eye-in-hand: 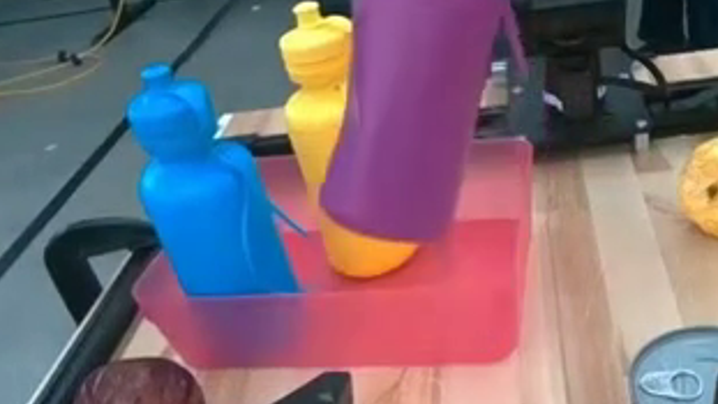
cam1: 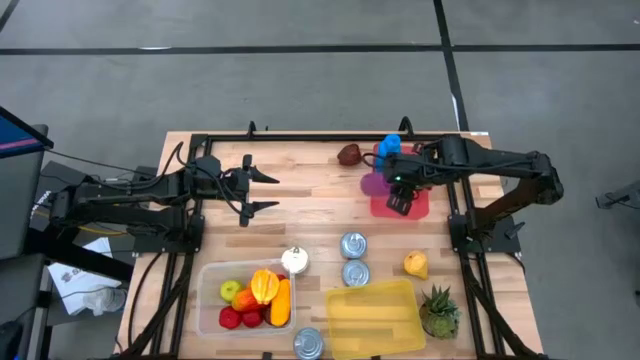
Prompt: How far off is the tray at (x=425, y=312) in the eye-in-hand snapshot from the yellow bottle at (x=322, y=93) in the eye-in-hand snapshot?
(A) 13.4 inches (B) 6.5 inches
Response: B

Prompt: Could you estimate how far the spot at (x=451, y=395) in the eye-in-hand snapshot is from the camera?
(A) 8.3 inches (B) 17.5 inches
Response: B

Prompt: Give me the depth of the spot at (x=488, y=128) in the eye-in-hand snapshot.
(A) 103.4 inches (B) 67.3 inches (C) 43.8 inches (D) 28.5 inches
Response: D

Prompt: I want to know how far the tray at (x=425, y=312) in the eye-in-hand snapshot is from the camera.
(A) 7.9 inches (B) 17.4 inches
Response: B

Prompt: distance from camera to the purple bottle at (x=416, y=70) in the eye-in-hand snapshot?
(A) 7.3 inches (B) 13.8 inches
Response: B

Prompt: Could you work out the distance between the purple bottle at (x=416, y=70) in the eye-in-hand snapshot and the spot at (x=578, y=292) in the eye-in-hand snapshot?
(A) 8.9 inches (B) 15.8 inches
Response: A

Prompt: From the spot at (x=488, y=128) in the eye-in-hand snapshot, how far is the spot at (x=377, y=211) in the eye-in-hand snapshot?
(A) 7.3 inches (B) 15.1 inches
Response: B

